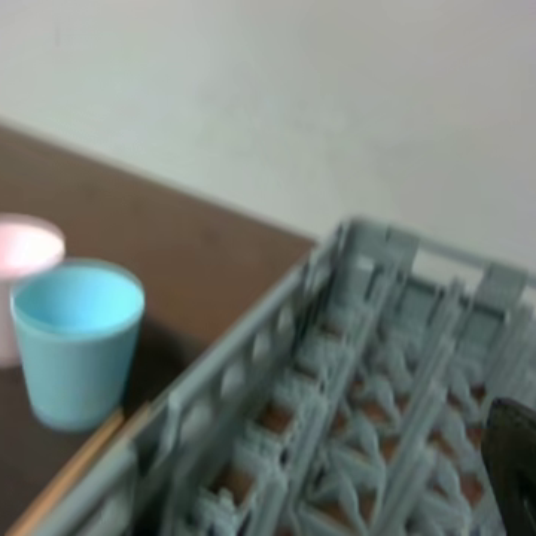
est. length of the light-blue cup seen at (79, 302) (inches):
4
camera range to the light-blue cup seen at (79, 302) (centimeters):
32
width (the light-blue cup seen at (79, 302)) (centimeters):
6
